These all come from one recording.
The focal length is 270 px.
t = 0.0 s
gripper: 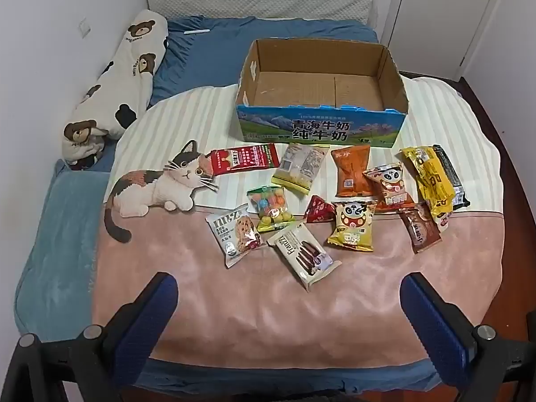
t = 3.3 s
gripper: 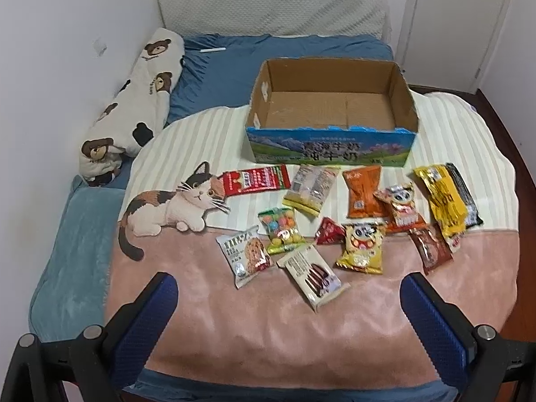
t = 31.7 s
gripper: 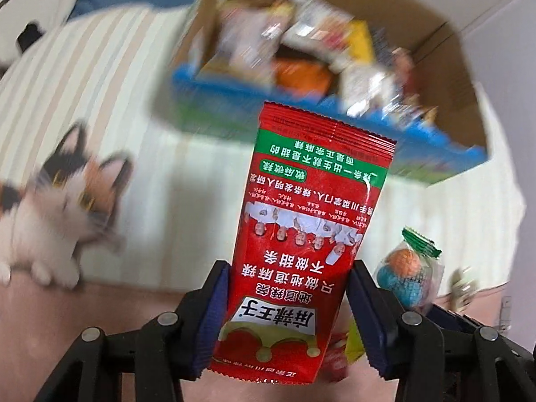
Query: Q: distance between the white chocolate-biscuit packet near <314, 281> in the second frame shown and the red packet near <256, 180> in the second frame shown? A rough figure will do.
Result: around 0.25 m
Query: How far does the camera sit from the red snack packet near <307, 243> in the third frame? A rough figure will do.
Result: around 0.10 m
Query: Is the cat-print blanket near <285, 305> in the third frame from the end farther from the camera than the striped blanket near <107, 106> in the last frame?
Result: yes
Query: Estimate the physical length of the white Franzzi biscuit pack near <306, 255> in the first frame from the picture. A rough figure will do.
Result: around 0.12 m
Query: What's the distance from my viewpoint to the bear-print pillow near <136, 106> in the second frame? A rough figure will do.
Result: around 1.05 m
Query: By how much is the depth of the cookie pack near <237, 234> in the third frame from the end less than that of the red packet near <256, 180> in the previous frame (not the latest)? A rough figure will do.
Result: 0.08 m
